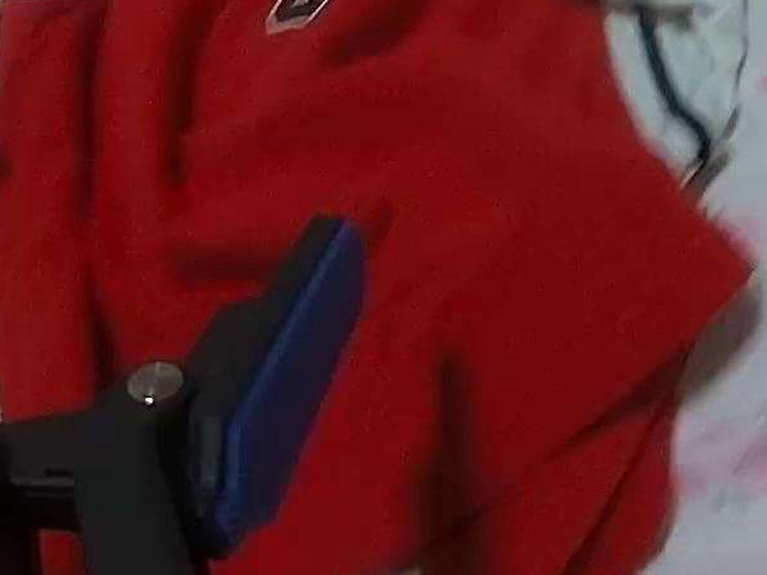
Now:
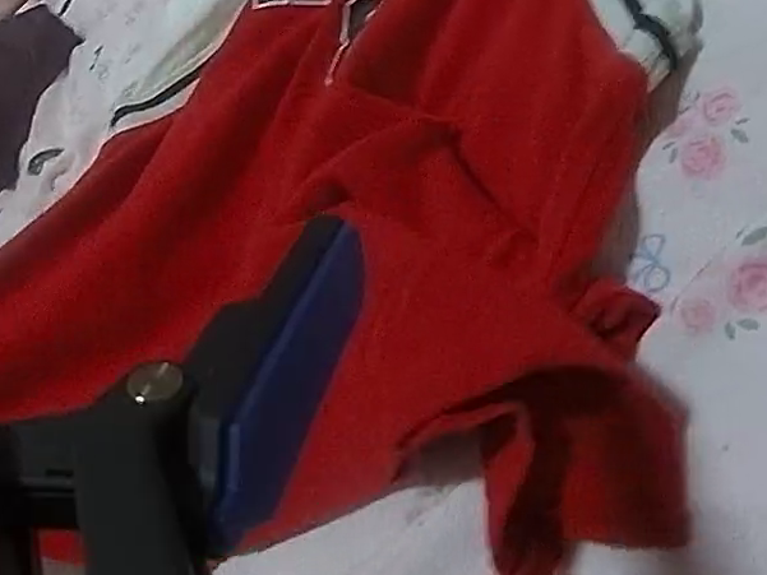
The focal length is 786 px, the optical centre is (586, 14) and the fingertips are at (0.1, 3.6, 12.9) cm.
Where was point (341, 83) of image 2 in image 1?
[293, 39]
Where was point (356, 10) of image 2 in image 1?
out of view
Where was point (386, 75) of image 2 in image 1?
[349, 51]
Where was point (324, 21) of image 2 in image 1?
out of view
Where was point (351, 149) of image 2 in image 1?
[294, 125]
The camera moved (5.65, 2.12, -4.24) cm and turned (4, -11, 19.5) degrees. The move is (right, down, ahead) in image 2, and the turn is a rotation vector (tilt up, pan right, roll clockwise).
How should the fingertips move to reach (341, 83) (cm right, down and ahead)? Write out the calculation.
Match in image 1: (293, 39)
Lens distortion: small
Without the rotation = (293, 39) rotated by (-4, 11, -19.5) degrees = (484, 159)
Shift in x = 484 - 341 = 143 px
Pixels from centre = 484 - 586 = -102 px
Depth = (focal length * move right - pixels from centre * move ahead) / shift = (786 * 5.65 - (-102) * (-4.24)) / 143 = (4440.9 - 432.48) / 143 = 4008.42 / 143 = 28.0 cm
Right of the camera ~ -9.0 cm
Down from the camera ~ 2.5 cm
Offset = (right, down, depth) - fingertips = (-9.0, 2.5, 28.0) - (0.1, 3.6, 12.9) = (-9.1, -1.1, 15.1) cm
Would closing now pinch that exact spot? no
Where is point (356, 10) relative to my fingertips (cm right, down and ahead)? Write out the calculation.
Match in image 1: out of view, so can't triangulate
Estimated depth ~ 31.8 cm
Right of the camera ~ -9.6 cm
Down from the camera ~ -0.2 cm
Offset = (right, down, depth) - fingertips = (-9.6, -0.2, 31.8) - (0.1, 3.6, 12.9) = (-9.7, -3.8, 18.9) cm
Would closing now pinch that exact spot? no
